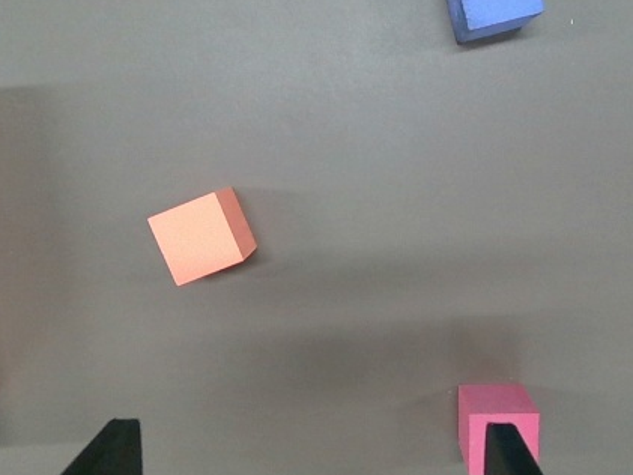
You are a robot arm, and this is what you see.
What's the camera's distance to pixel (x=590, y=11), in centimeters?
about 47.3cm
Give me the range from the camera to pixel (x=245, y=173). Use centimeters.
about 52.2cm
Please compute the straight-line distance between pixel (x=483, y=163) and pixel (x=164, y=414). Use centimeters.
about 37.9cm
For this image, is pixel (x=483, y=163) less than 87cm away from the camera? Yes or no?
yes
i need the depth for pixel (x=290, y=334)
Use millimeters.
about 546mm
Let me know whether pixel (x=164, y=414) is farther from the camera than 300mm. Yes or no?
yes
